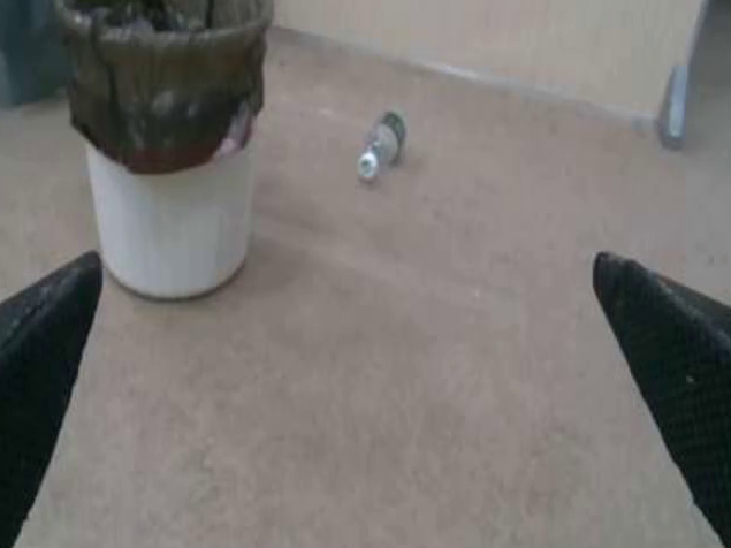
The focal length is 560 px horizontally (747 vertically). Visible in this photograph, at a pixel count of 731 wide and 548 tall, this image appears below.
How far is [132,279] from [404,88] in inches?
35.94

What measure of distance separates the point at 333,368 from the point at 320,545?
190 millimetres

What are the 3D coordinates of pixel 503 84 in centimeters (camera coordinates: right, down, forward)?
(36.6, -38.2, 154.8)

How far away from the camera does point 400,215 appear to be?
3.070 feet

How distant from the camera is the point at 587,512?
544 mm

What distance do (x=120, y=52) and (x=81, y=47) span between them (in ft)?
0.17

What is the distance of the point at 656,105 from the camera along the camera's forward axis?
4.820 ft

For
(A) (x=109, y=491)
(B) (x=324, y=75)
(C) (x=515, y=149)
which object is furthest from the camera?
(B) (x=324, y=75)

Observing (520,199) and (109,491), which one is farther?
(520,199)

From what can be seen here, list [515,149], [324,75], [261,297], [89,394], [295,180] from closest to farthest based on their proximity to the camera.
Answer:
[89,394], [261,297], [295,180], [515,149], [324,75]

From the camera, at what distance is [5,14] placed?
3.066 ft

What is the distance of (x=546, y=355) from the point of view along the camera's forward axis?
2.319ft

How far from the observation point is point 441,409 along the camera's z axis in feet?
2.02

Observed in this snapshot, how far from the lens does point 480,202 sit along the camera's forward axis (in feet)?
3.33

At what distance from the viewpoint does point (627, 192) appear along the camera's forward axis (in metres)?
1.12

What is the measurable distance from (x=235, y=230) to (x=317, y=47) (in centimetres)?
100.1

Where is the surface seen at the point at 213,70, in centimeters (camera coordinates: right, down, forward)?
(-16.2, -16.2, 58.1)

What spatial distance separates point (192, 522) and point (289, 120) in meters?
0.82

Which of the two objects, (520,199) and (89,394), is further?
(520,199)

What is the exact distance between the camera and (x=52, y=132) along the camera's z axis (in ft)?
3.27

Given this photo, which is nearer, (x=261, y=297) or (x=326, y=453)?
(x=326, y=453)

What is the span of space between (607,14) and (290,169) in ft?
2.92

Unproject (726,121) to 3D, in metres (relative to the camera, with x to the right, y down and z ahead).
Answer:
(0.919, -0.295, 1.537)
